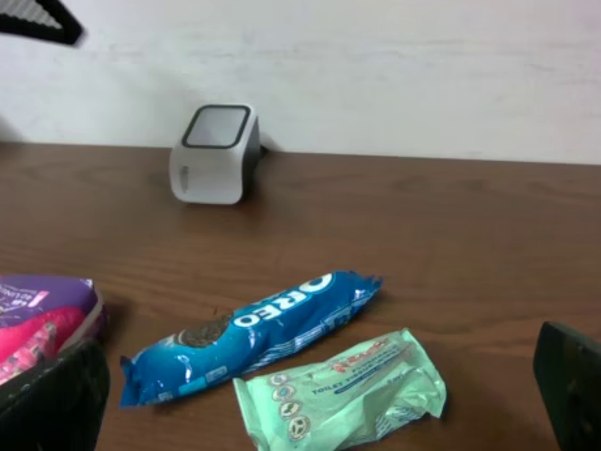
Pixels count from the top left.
Question: How much jaw opening does the blue Oreo pack require?
[A] 4.1 centimeters [B] 7.9 centimeters [C] 15.4 centimeters
Answer: A

Question: Let me know the length of the blue Oreo pack.
[A] 18.8 centimeters [B] 36.6 centimeters
Answer: A

Question: Where along the depth axis is the blue Oreo pack, counting from the camera?
[A] 17.5 centimeters [B] 26.9 centimeters
Answer: B

